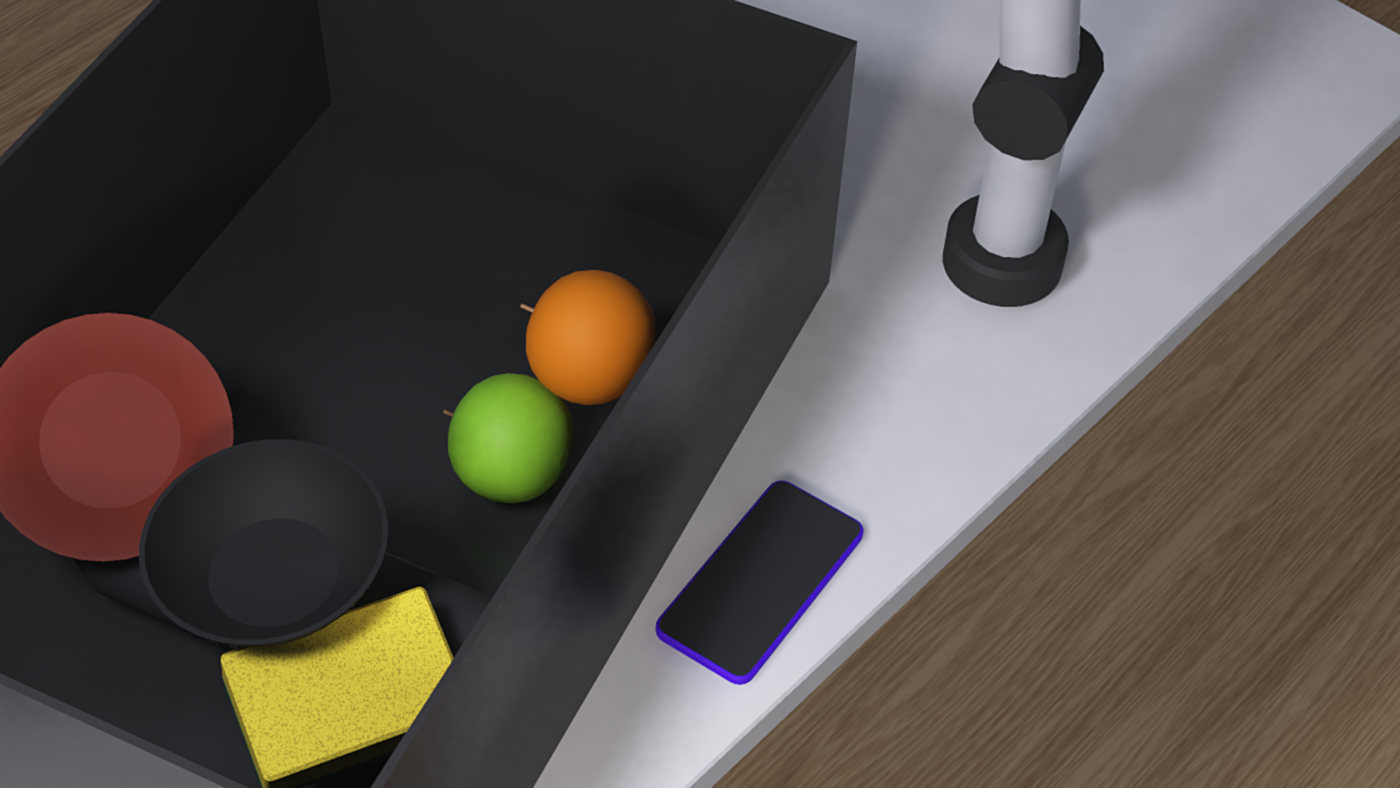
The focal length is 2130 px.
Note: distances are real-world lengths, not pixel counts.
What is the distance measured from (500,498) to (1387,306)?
171.1 cm

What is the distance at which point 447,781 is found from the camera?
41.89 inches

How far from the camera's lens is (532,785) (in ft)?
3.999

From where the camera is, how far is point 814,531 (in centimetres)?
133.1

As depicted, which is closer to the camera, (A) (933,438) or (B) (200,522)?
(B) (200,522)

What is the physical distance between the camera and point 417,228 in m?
1.490

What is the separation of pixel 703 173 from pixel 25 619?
1.715ft

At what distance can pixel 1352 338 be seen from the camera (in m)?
2.659

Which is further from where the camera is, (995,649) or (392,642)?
(995,649)

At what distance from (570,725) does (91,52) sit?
1.943m

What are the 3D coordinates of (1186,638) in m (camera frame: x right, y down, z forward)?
(0.541, 0.272, 2.372)

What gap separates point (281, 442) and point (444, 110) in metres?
0.412

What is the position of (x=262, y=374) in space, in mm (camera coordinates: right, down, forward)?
(-288, -13, 1403)

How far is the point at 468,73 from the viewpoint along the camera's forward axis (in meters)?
1.476

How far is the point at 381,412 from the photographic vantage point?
1.387 metres

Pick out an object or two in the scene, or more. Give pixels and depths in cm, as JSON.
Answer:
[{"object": "plate", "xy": [102, 430], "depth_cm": 122.7}, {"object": "bowl", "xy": [263, 542], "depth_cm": 117.5}]

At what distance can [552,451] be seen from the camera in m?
1.300

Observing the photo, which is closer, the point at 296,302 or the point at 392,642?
the point at 392,642
